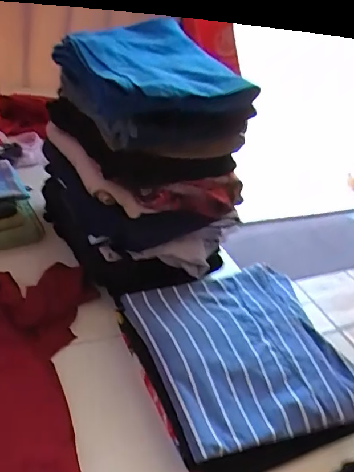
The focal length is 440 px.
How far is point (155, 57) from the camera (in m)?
0.56
